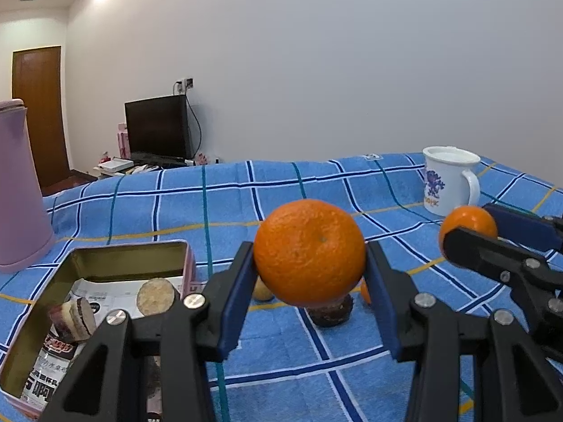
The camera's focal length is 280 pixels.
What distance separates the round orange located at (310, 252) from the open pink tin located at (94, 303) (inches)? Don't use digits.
ten inches

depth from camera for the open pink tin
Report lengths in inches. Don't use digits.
eight inches

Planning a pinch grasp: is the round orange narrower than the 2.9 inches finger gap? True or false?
true

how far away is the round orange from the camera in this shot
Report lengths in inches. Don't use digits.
four inches

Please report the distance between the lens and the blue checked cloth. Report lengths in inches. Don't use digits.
seven inches

